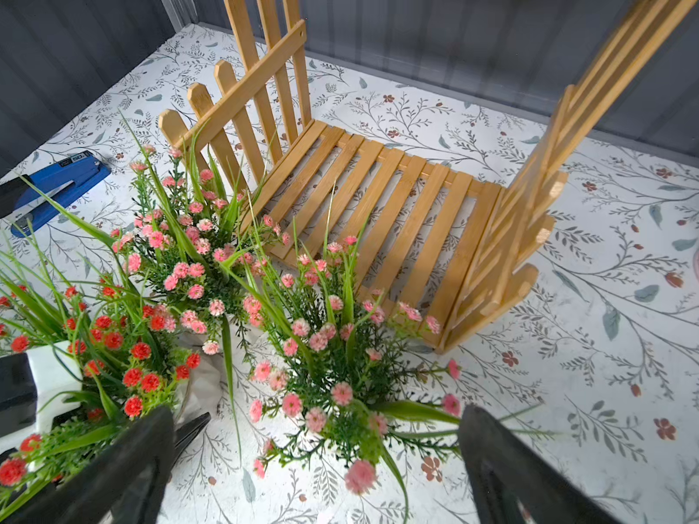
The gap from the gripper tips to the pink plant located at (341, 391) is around five centimetres.
